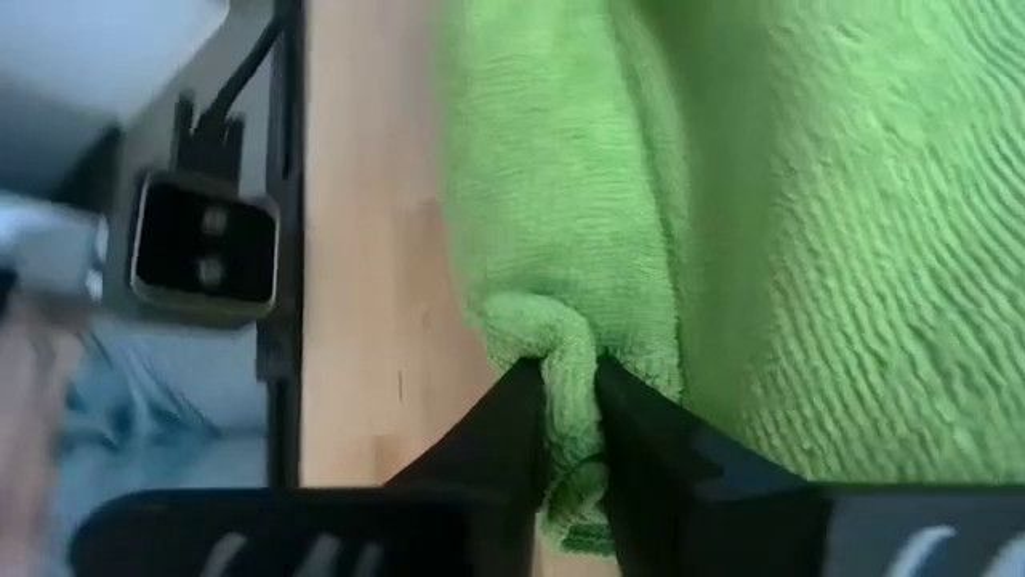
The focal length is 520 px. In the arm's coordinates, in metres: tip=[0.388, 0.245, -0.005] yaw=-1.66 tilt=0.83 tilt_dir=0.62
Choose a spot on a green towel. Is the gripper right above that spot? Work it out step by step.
Green towel: pixel (734, 162)
Spot straight below the gripper: (591, 380)
Error right in the picture: about 0.034 m
Error up in the picture: about 0.043 m
Picture right, in the arm's axes = (cos(yaw), sin(yaw)) = (cos(-1.66), sin(-1.66)) = (-0.089, -0.996)
Picture up, in the arm's axes = (-sin(yaw), cos(yaw)) = (0.996, -0.089)
Move = error right * picture right + error up * picture up = 0.034 * (-0.089, -0.996) + 0.043 * (0.996, -0.089) = (0.040, -0.038) m
Target = tip + move = (0.388, 0.245) + (0.040, -0.038) = (0.428, 0.207) m
Distance to move = sqrt(0.040^2 + (-0.038)^2) = 0.055 m
Lined up (within 0.02 m)? 0.055 >= 0.02, so no
